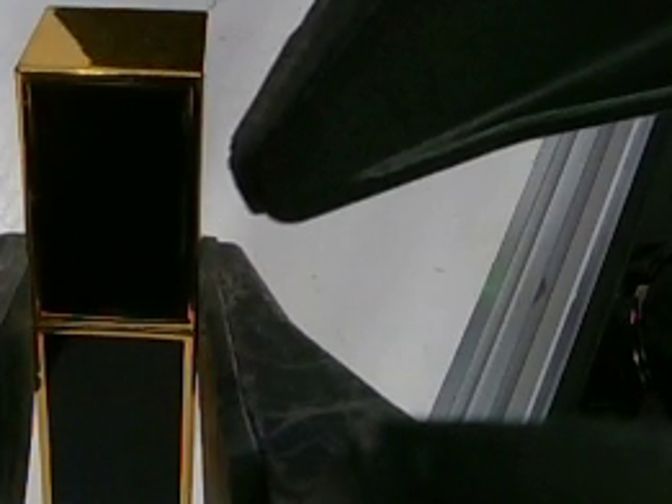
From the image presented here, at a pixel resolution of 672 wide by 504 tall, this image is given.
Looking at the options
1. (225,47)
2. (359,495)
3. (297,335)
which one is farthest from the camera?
(225,47)

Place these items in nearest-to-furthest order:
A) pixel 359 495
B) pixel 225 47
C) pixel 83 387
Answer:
pixel 359 495
pixel 83 387
pixel 225 47

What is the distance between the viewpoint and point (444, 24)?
103 mm

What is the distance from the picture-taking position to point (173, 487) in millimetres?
151

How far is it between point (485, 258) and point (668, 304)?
7.5cm

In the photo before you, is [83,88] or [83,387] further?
[83,387]

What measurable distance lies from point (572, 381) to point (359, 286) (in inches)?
4.16

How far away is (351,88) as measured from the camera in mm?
102

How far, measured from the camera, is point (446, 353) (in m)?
0.367

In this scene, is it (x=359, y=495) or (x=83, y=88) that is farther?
(x=83, y=88)

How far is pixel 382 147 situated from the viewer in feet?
0.358

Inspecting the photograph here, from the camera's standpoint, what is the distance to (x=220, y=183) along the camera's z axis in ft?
1.014

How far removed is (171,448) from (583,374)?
28.5 centimetres

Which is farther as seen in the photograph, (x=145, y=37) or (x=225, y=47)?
(x=225, y=47)

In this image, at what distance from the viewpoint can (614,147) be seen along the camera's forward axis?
0.434 meters

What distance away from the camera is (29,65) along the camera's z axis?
0.115 meters

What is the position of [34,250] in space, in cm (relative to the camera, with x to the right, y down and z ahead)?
(-3.8, 0.0, 12.5)

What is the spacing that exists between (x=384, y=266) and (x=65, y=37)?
236mm

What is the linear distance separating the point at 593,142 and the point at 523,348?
0.095 meters

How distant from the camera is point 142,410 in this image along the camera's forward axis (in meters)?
0.141

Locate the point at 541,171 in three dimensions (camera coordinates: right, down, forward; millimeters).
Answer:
(78, -32, 407)

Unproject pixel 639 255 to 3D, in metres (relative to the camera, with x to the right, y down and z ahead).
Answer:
(0.118, 0.000, 0.429)
